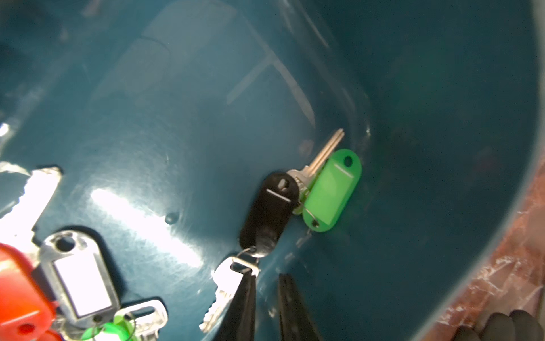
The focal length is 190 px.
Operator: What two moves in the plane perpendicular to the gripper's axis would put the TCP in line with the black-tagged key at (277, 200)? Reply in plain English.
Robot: In gripper coordinates, pointing the fingers straight at the black-tagged key at (277, 200) calls for a shift of 0.5cm to the right and 2.8cm up.
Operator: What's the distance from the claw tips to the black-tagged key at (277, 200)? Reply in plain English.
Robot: From the fingertips, the distance to the black-tagged key at (277, 200) comes to 3.8cm.
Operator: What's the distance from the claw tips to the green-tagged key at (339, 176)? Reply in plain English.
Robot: From the fingertips, the distance to the green-tagged key at (339, 176) comes to 6.6cm.
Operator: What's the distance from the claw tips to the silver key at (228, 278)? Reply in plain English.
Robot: From the fingertips, the distance to the silver key at (228, 278) comes to 2.9cm.
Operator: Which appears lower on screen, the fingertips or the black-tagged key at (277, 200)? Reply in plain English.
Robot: The fingertips are lower in the image.
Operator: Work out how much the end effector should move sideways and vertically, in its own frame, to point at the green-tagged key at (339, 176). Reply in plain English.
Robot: The in-plane displacement from the gripper axis to the green-tagged key at (339, 176) amounts to 4.2cm to the right and 3.6cm up.
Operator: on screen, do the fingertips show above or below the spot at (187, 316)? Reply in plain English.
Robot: The fingertips appear above the spot at (187, 316) in the 2D image.
